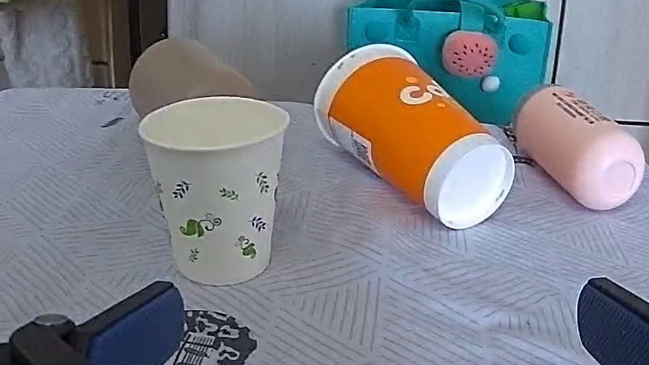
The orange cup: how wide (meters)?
0.068 meters

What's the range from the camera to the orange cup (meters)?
0.396 meters

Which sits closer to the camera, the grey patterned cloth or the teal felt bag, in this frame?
The grey patterned cloth

